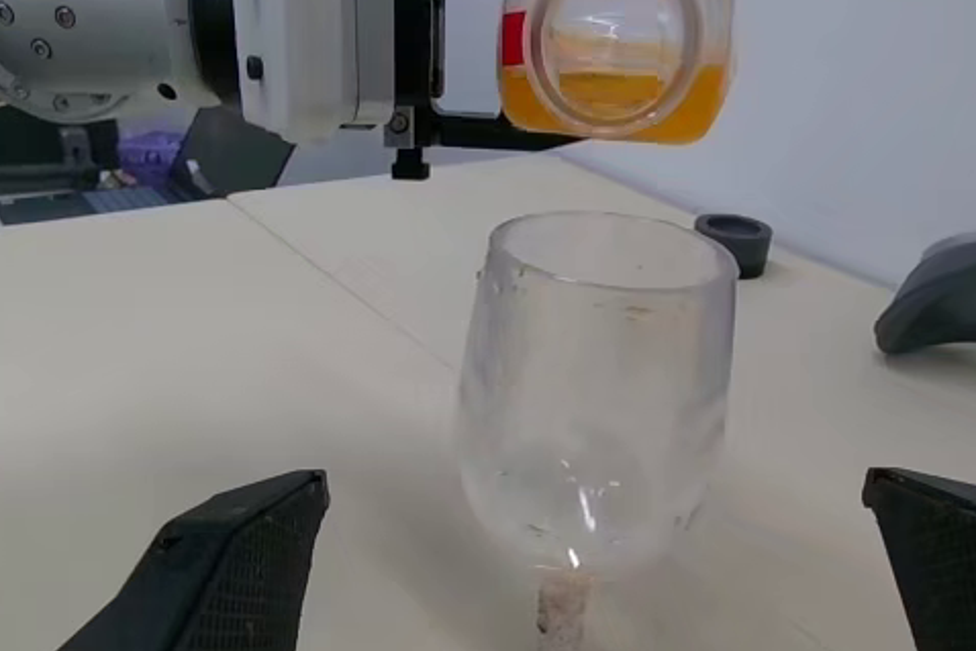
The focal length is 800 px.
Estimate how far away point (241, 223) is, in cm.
69.4
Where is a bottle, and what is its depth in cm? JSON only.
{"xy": [615, 39], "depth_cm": 19.1}
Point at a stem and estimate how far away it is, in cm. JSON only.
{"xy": [564, 592], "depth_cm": 22.4}
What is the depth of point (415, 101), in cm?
23.8
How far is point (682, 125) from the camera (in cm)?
20.6
